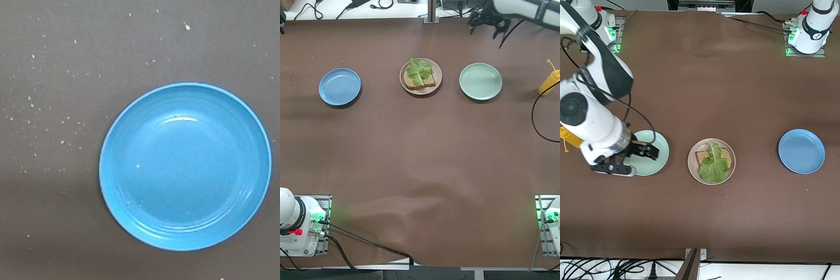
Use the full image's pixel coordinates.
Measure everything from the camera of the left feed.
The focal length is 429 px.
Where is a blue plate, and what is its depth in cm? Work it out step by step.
Location: (185, 167)
Endpoints: (99, 167), (271, 167)
Apparent size = 271 - 99 = 172 px
True size ≈ 19.8 cm
Distance from the camera = focal length * true size / apparent size = 429 * 19.8 / 172 = 49.4 cm
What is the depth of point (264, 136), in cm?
48.0
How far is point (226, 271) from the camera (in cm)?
54.8
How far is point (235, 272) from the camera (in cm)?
54.8
